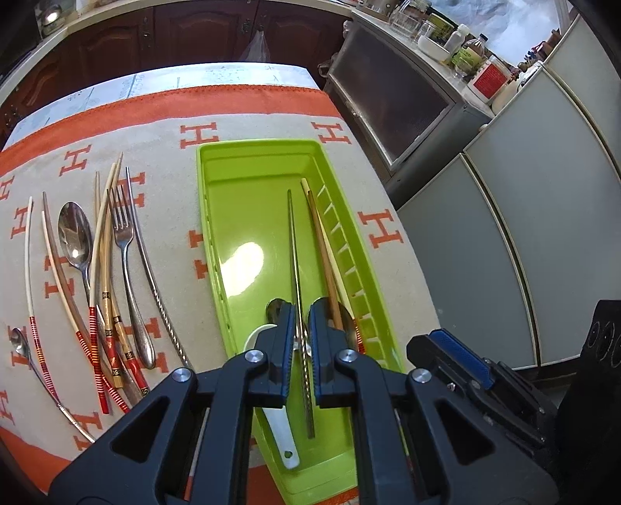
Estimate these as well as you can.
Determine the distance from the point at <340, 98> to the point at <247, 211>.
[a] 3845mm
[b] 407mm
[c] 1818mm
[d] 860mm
d

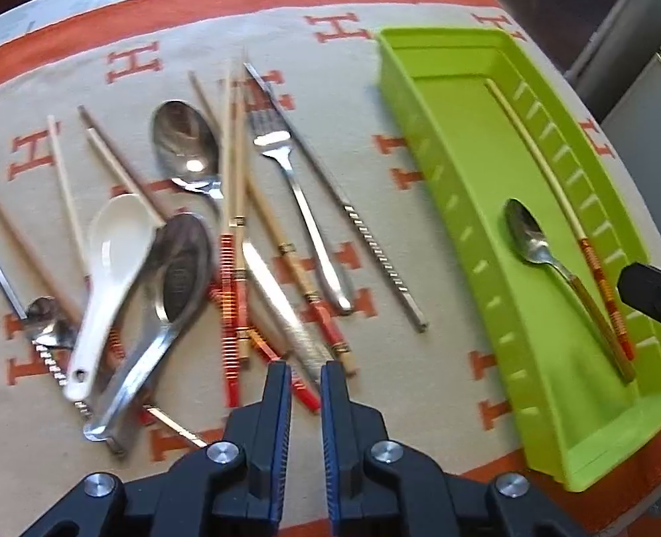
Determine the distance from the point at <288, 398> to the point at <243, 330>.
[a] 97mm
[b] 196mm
a

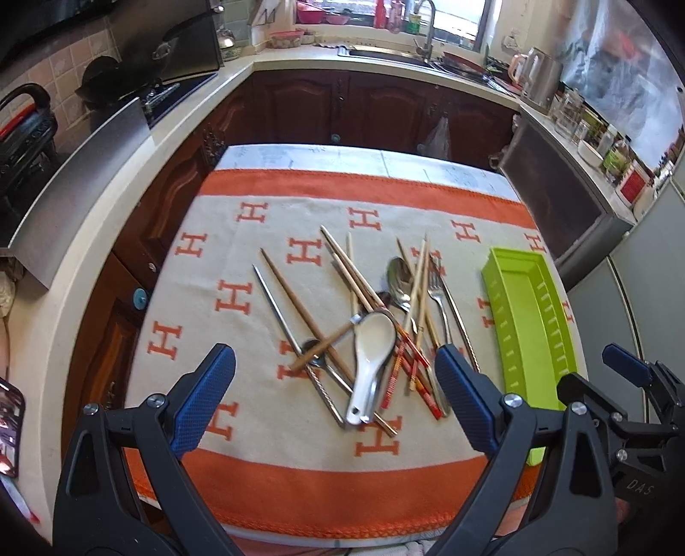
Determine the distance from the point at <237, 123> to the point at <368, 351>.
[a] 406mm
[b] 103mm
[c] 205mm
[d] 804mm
d

